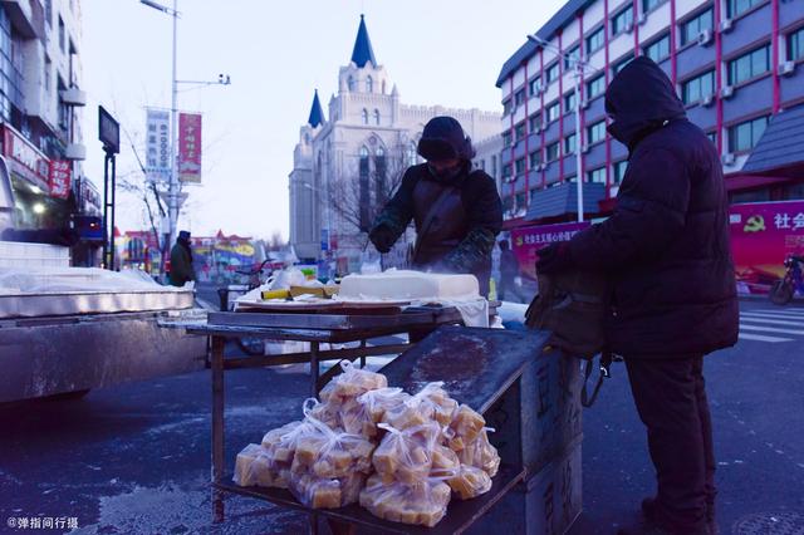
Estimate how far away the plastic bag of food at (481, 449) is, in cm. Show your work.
Opposite edges: (460, 460), (492, 429)
Physical size ≈ 13.9 cm
Apparent size = √((492 − 460)² + (460 − 429)²) = 45 px
Focal length ≈ 600 px
Distance = focal length × physical size ÷ apparent size = 600 × 13.9 ÷ 45 = 185.3 cm
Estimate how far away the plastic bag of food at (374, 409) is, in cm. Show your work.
Opposite edges: (388, 386), (350, 433)
Physical size ≈ 17.9 cm
Apparent size = √((388 − 350)² + (433 − 386)²) = 60 px
Distance = focal length × physical size ÷ apparent size = 600 × 17.9 ÷ 60 = 179.0 cm
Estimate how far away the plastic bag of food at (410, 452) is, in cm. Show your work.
Opposite edges: (373, 452), (434, 452)
Physical size ≈ 16.7 cm
Apparent size = 434 − 373 = 61 px
Distance = focal length × physical size ÷ apparent size = 600 × 16.7 ÷ 61 = 164.3 cm
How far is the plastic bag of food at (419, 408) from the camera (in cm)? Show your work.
Opposite edges: (381, 423), (442, 382)
Physical size ≈ 21.5 cm
Apparent size = √((442 − 381)² + (423 − 382)²) = 73 px
Distance = focal length × physical size ÷ apparent size = 600 × 21.5 ÷ 73 = 176.7 cm
